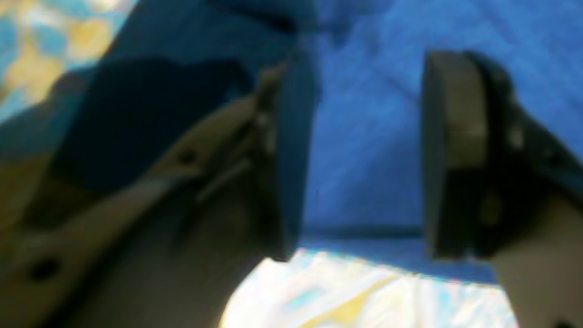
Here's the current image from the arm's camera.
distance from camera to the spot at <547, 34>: 0.252 m
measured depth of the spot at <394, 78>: 0.209 m
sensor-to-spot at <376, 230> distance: 0.216 m
